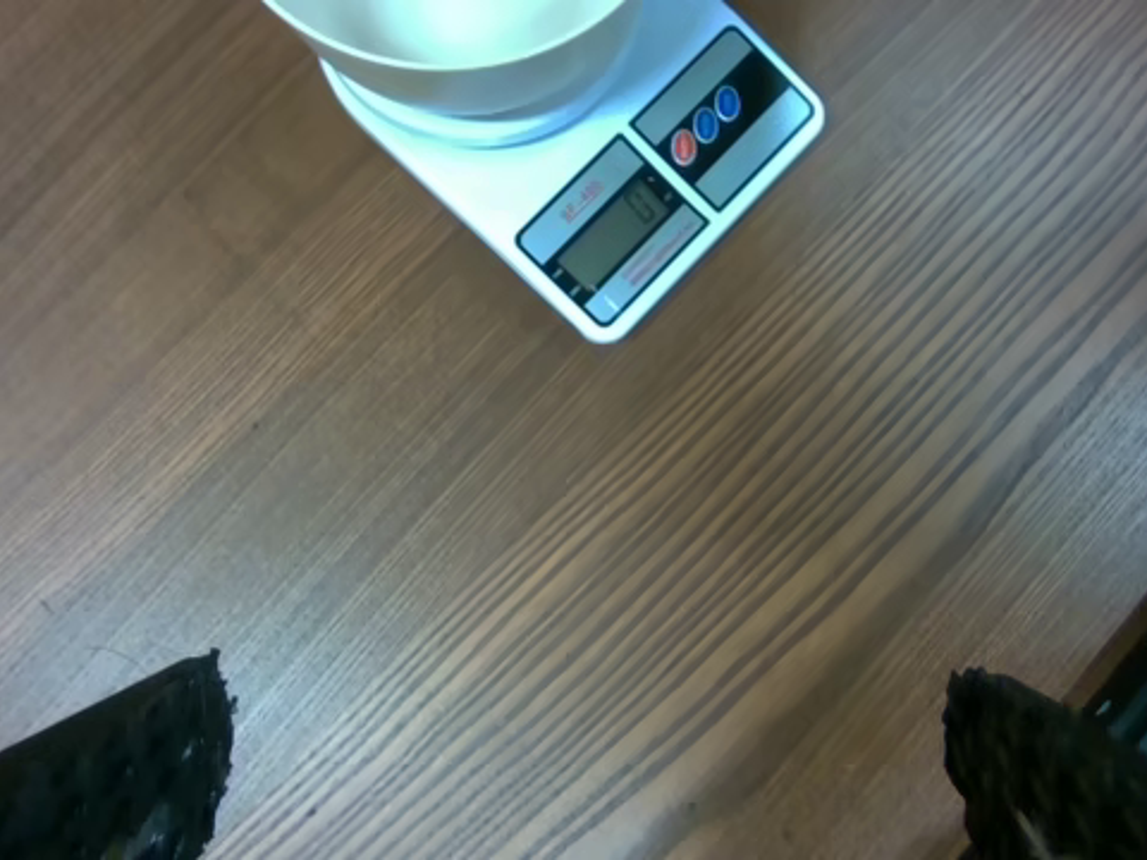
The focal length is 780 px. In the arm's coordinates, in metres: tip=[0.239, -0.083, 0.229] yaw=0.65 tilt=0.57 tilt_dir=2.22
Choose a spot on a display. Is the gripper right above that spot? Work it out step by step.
Display: at (634, 216)
Going straight down, the gripper lands at: (602, 573)
Error right in the image ≈ 0.012 m
Error up in the image ≈ 0.153 m
Image right, in the arm's axes = (cos(yaw), sin(yaw)) = (cos(0.65), sin(0.65)) = (0.796, 0.605)
Image up, in the arm's axes = (-sin(yaw), cos(yaw)) = (-0.605, 0.796)
Move = error right × image right + error up × image up = 0.012 × (0.796, 0.605) + 0.153 × (-0.605, 0.796) = (-0.083, 0.129) m
Target = tip + move = (0.239, -0.083) + (-0.083, 0.129) = (0.156, 0.046) m
Length of the move = √((-0.083)² + 0.129²) = 0.153 m
Lined up (within 0.02 m)? 0.153 ≥ 0.02, so no
